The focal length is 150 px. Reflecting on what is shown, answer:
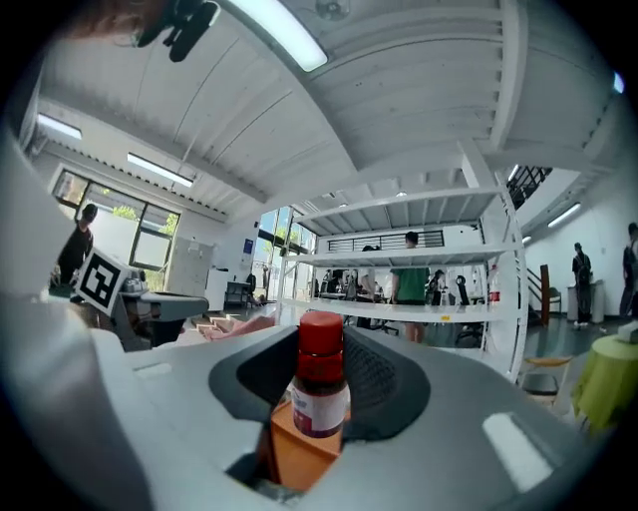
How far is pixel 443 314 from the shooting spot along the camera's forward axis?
2.335 feet

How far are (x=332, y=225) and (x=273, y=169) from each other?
1374 mm

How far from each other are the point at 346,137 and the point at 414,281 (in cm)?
186.3

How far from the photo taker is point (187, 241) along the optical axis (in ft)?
8.484

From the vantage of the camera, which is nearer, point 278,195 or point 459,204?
point 459,204

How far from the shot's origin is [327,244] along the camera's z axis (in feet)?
25.274

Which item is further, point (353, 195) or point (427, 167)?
point (353, 195)

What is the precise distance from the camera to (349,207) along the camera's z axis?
3.979ft

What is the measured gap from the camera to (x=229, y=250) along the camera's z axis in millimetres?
3824

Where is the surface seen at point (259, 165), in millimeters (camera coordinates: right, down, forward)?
(-932, -1330, 1972)

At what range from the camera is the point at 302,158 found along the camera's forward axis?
1853 millimetres

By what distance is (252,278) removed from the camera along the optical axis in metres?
4.248

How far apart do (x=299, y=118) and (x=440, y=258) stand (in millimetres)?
1915

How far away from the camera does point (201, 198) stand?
2.809 meters

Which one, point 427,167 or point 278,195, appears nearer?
point 427,167

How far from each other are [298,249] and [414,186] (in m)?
5.686

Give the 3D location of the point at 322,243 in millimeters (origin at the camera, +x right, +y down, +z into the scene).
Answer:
(30, -546, 7503)

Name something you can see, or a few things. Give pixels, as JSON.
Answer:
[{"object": "bottle", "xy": [321, 384]}, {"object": "box", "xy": [300, 453]}]
